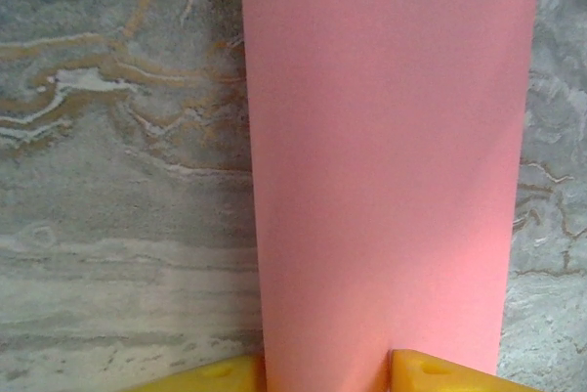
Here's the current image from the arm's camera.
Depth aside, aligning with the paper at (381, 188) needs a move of 1.4 cm right and 4.0 cm up.
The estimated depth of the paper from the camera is 9.2 cm.
